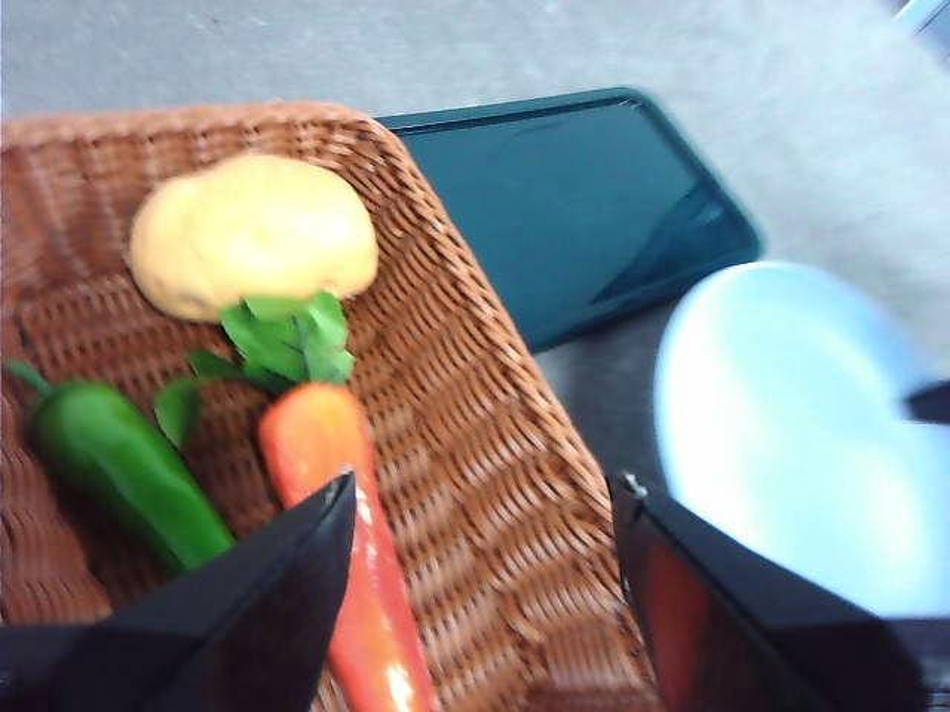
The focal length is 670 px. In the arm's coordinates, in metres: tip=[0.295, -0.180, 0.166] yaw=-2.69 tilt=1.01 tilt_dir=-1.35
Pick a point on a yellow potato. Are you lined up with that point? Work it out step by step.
Yellow potato: pixel (253, 226)
Spot straight below the gripper: (344, 651)
Gap right in the image ≈ -0.062 m
Gap up in the image ≈ 0.127 m
Image right, in the arm's axes = (cos(yaw), sin(yaw)) = (cos(-2.69), sin(-2.69)) = (-0.900, -0.436)
Image up, in the arm's axes = (-sin(yaw), cos(yaw)) = (0.436, -0.900)
Move = gap right × image right + gap up × image up = -0.062 × (-0.900, -0.436) + 0.127 × (0.436, -0.900) = (0.111, -0.087) m
Target = tip + move = (0.295, -0.180) + (0.111, -0.087) = (0.406, -0.267) m
Length of the move = √(0.111² + (-0.087)²) = 0.141 m
Lined up (within 0.02 m)? 0.141 ≥ 0.02, so no
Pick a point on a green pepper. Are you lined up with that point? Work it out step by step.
Green pepper: pixel (91, 433)
Spot straight below the gripper: (344, 651)
Gap right in the image ≈ -0.095 m
Gap up in the image ≈ 0.050 m
Image right, in the arm's axes = (cos(yaw), sin(yaw)) = (cos(-2.69), sin(-2.69)) = (-0.900, -0.436)
Image up, in the arm's axes = (-sin(yaw), cos(yaw)) = (0.436, -0.900)
Move = gap right × image right + gap up × image up = -0.095 × (-0.900, -0.436) + 0.050 × (0.436, -0.900) = (0.107, -0.004) m
Target = tip + move = (0.295, -0.180) + (0.107, -0.004) = (0.402, -0.184) m
Length of the move = √(0.107² + (-0.004)²) = 0.107 m
Lined up (within 0.02 m)? 0.107 ≥ 0.02, so no
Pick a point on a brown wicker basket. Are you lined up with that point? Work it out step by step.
Brown wicker basket: pixel (490, 478)
Spot straight below the gripper: (344, 651)
Gap right in the image ≈ 0.047 m
Gap up in the image ≈ 0.063 m
Image right, in the arm's axes = (cos(yaw), sin(yaw)) = (cos(-2.69), sin(-2.69)) = (-0.900, -0.436)
Image up, in the arm's axes = (-sin(yaw), cos(yaw)) = (0.436, -0.900)
Move = gap right × image right + gap up × image up = 0.047 × (-0.900, -0.436) + 0.063 × (0.436, -0.900) = (-0.015, -0.077) m
Target = tip + move = (0.295, -0.180) + (-0.015, -0.077) = (0.280, -0.257) m
Length of the move = √((-0.015)² + (-0.077)²) = 0.078 m
Lined up (within 0.02 m)? 0.078 ≥ 0.02, so no
